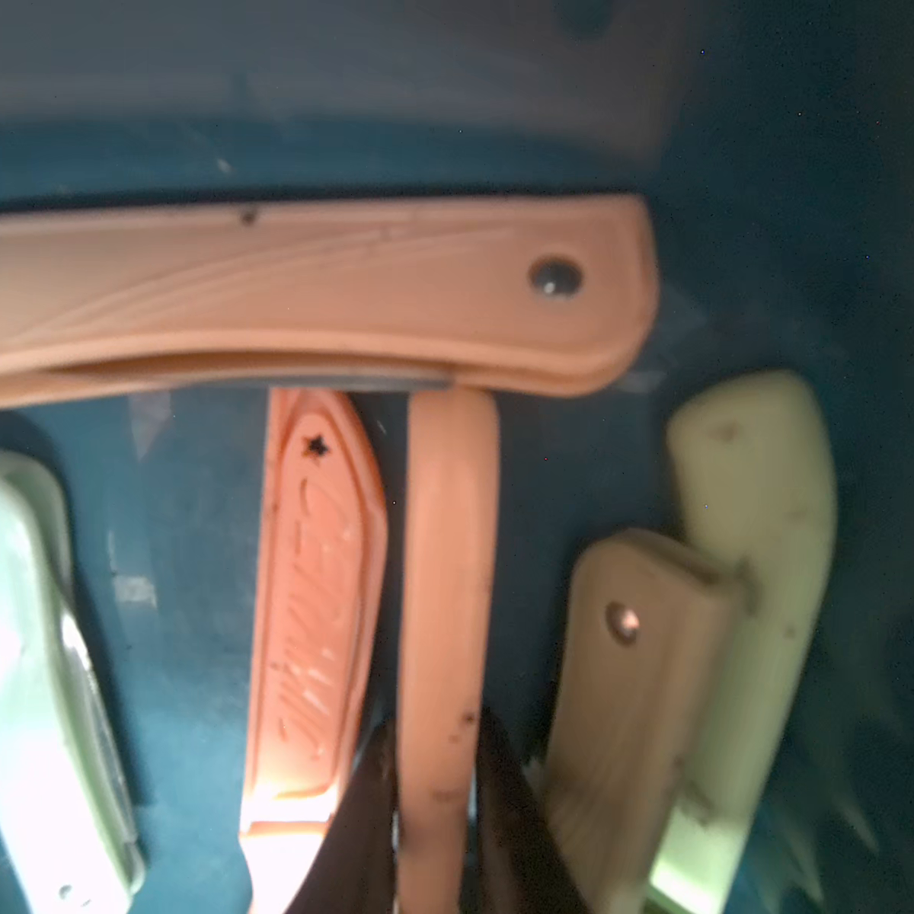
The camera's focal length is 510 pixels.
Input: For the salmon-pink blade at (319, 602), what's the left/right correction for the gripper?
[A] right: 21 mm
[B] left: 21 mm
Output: B
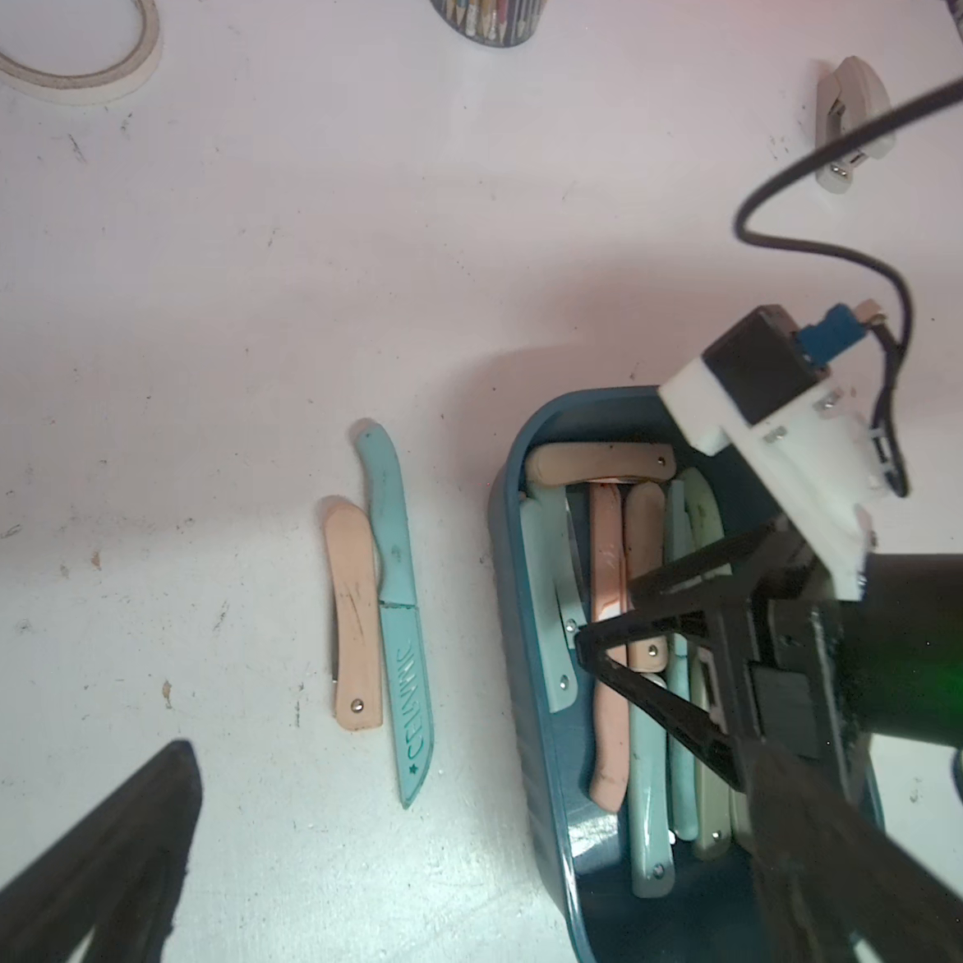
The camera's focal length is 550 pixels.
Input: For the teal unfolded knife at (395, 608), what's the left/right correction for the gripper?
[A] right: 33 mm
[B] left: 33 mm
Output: B
